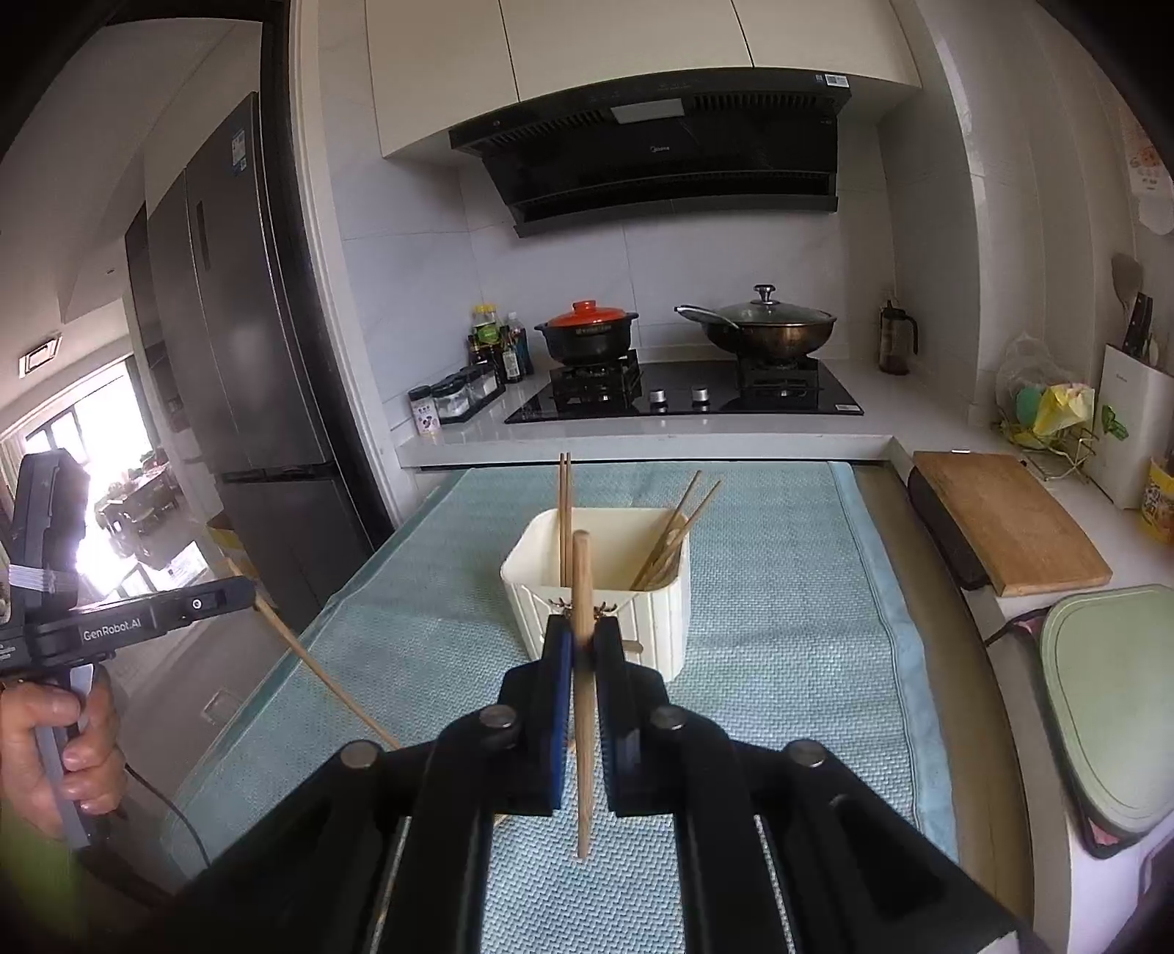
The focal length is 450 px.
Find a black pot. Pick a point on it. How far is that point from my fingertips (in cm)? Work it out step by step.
Where the fingertips would meet: pixel (584, 631), depth ≈ 12.9 cm
Black pot: pixel (596, 343), depth ≈ 98.7 cm
Ahead = object depth - fingertip depth = 98.7 - 12.9 = 85.8 cm
Right of the fingertips ≈ 3.7 cm
Down from the fingertips ≈ -41.4 cm
Straight-line distance = √(ahead² + right² + down²) = √(85.8² + 3.7² + (-41.4)²) = 95.3 cm
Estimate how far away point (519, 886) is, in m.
0.252
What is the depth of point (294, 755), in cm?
37.1
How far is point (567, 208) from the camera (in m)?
1.028
